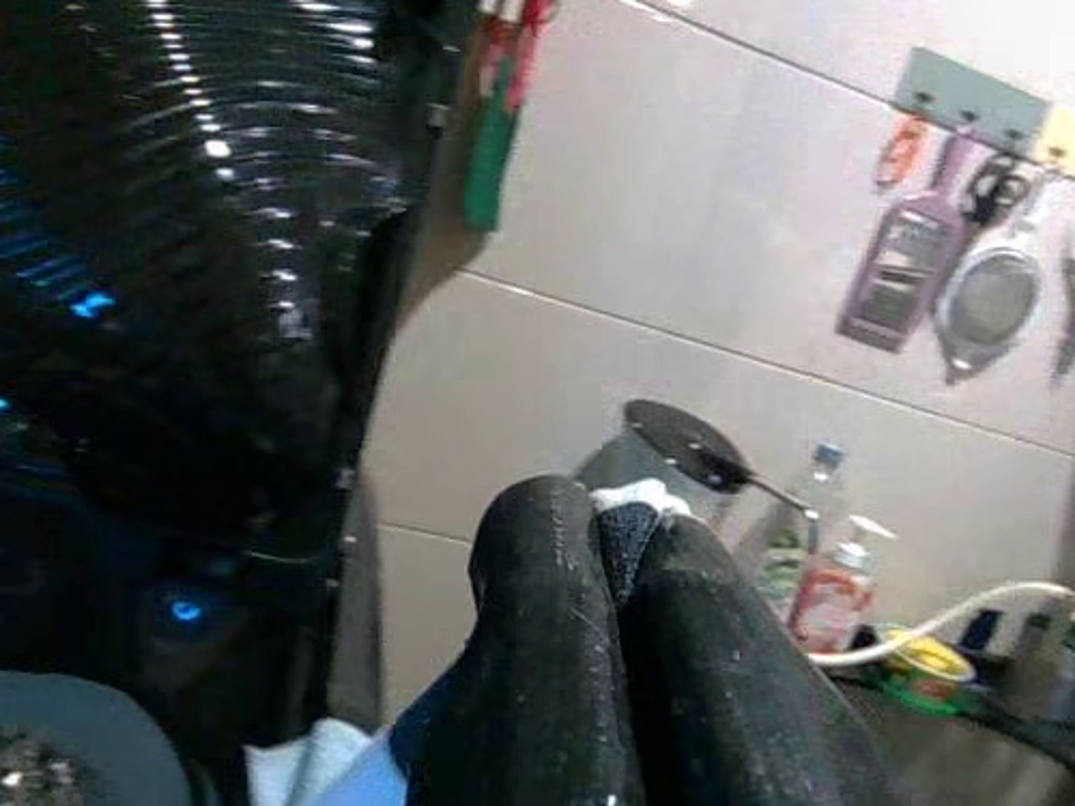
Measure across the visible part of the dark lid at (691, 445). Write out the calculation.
Actual span ≈ 12.8 cm
Edge pixels: (629, 404), (743, 480)
Span in the image = √((743 − 629)² + (480 − 404)²) = 137 px
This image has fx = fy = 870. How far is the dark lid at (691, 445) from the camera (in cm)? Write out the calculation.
Distance = focal length × actual span ÷ span in the image = 870 × 12.8 ÷ 137 = 81.3 cm
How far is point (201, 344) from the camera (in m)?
0.42
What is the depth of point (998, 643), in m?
1.02
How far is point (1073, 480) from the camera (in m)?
0.96
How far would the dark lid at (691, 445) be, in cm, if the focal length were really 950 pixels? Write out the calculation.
Distance = focal length × actual span ÷ span in the image = 950 × 12.8 ÷ 137 = 88.8 cm
